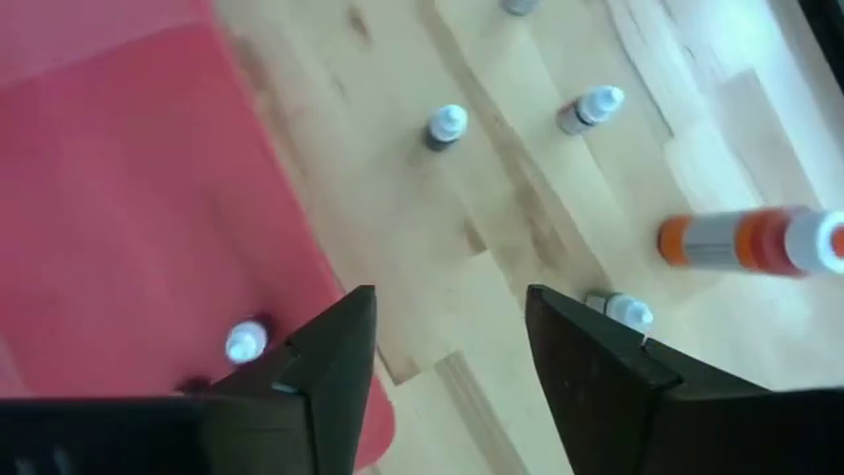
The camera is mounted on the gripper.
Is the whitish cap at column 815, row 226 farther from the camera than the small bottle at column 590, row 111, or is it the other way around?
The small bottle, it's more distant.
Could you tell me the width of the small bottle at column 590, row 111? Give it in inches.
I'd say 0.7in.
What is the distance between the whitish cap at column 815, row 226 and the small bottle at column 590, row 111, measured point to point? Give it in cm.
It's about 11.6cm.
